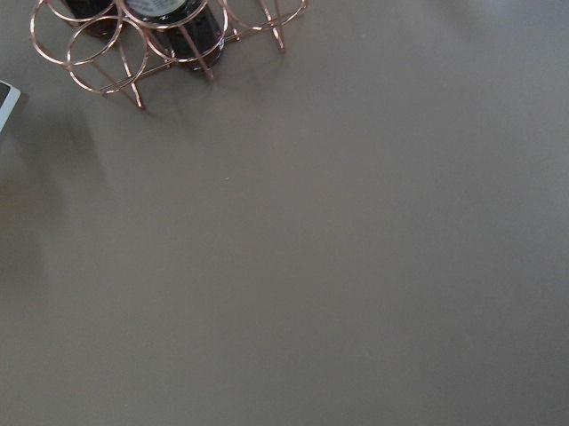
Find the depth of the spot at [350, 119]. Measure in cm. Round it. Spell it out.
forty-six centimetres

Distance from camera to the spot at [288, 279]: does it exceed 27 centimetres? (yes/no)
yes

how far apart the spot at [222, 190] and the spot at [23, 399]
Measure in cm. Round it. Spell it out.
twenty-nine centimetres

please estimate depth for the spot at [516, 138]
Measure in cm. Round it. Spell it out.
forty-five centimetres

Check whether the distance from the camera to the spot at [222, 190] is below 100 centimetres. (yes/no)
yes

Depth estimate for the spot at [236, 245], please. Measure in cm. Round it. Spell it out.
forty-four centimetres

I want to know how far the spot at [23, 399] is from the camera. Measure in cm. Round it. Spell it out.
forty-two centimetres

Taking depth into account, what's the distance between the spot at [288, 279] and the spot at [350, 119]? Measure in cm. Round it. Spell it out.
nineteen centimetres

